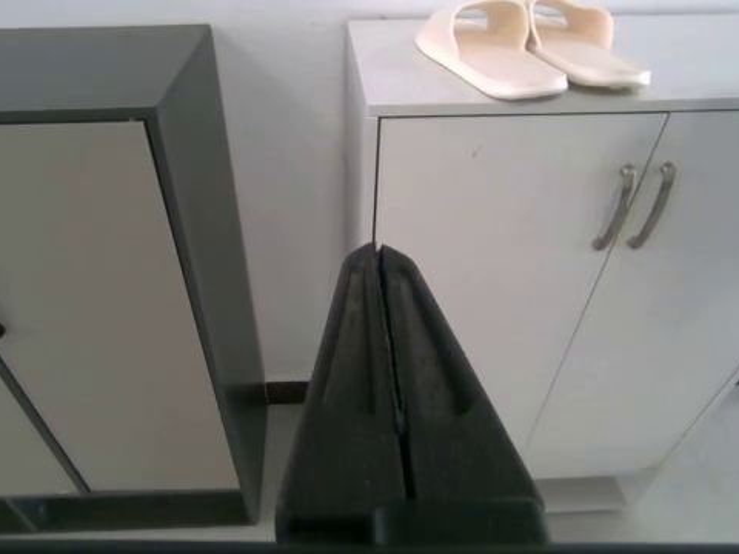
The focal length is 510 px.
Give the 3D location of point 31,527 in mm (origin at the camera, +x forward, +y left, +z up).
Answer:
(816, 580, -430)

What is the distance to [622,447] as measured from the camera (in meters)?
0.74

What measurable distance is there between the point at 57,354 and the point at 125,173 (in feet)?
0.90

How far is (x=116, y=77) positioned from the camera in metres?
0.41

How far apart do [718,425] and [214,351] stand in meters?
1.02

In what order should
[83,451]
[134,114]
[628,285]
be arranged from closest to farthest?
1. [134,114]
2. [628,285]
3. [83,451]

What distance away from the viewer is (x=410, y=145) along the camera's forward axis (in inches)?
14.89

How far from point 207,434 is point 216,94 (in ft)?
1.47

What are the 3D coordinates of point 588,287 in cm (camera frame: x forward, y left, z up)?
(49.6, -21.0, -1.0)

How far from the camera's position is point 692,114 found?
0.38 m

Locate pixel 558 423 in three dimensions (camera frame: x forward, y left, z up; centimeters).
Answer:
(67.4, -24.7, -19.3)

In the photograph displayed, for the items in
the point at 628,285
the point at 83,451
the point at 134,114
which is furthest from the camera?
the point at 83,451

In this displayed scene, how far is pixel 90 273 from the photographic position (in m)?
0.46

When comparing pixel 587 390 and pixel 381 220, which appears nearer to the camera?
pixel 381 220

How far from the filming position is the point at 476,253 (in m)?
0.45

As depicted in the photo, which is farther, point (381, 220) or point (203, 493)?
point (203, 493)

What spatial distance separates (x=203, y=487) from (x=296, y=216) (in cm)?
44.9

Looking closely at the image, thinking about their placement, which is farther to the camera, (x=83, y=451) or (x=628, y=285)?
(x=83, y=451)

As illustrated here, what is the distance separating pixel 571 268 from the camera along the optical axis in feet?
1.56

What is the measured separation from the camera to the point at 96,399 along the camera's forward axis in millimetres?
605

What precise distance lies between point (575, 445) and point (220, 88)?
66.7cm

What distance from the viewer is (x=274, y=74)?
58.6cm

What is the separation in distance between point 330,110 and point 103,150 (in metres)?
0.31
